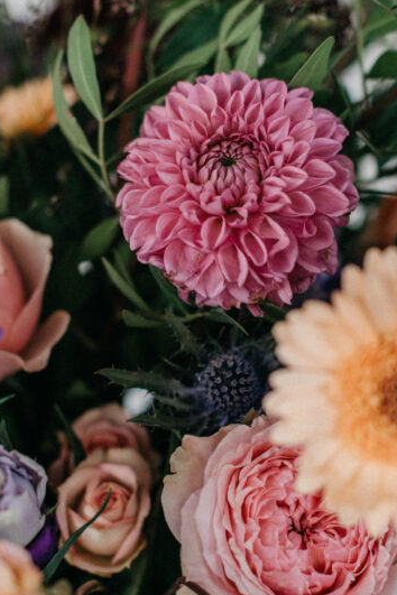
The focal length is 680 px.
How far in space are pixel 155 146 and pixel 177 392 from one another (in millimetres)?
109

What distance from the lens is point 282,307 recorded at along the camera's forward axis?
0.29m

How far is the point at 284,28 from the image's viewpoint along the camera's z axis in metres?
0.38

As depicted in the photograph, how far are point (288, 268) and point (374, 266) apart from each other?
5 cm

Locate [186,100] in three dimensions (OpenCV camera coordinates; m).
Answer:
(0.00, -0.08, 0.27)

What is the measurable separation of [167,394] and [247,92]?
0.44 ft

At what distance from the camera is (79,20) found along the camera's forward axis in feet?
1.03

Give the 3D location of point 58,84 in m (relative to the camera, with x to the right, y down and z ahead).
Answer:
(-0.07, -0.10, 0.33)

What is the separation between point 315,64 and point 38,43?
0.26 metres

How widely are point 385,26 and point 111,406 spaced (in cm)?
24

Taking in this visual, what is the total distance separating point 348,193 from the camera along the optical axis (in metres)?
0.26

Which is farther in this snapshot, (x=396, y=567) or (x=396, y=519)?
(x=396, y=567)

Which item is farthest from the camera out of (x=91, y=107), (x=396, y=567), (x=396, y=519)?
(x=91, y=107)

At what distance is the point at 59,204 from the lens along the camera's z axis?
15.9 inches

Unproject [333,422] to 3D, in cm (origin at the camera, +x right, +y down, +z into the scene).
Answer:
(4, 4, 21)

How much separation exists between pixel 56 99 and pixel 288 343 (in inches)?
7.6

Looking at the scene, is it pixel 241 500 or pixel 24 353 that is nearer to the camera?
pixel 241 500

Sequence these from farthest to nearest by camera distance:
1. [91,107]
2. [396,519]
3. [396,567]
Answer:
[91,107] → [396,567] → [396,519]

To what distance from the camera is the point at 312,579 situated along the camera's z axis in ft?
0.87

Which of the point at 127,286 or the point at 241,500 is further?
the point at 127,286

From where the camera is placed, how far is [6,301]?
0.32 m

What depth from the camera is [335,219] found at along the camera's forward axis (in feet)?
0.86

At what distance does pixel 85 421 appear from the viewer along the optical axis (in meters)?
0.35
